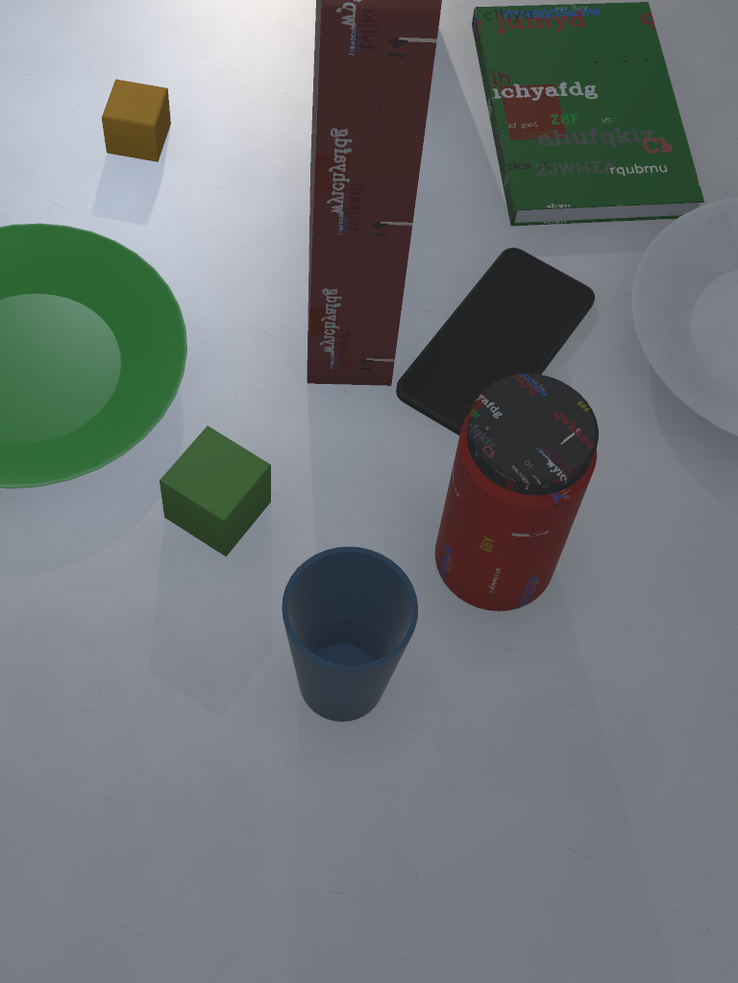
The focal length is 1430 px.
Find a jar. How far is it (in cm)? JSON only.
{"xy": [515, 490], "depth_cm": 70.8}
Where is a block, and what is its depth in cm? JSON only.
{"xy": [216, 491], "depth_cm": 80.7}
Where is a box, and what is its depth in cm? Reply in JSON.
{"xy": [364, 179], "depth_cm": 73.4}
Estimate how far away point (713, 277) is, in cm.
95.4
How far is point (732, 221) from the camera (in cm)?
96.1
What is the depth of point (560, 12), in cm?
105.0
